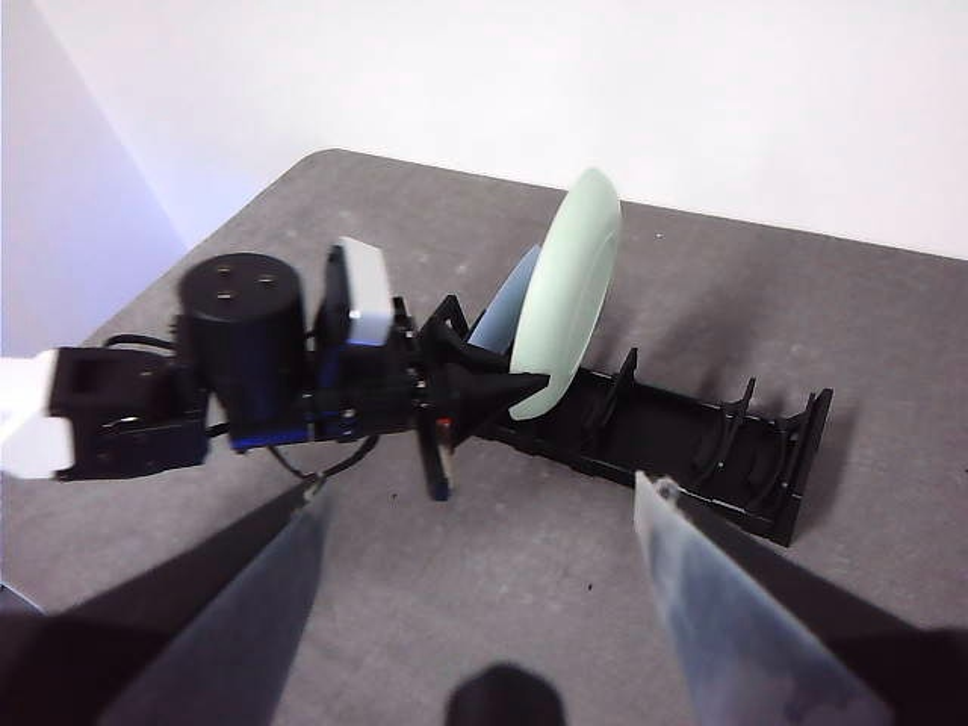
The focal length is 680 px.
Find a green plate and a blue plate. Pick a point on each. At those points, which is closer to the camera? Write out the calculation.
Green plate: pixel (567, 295), depth ≈ 47.1 cm
Blue plate: pixel (504, 310), depth ≈ 61.9 cm
Depths: 47.1 < 61.9
Closer to the camera: green plate
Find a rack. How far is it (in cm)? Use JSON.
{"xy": [682, 439], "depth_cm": 66.3}
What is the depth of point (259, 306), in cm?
36.3
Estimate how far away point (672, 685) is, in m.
0.527
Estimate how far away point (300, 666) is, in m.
0.585
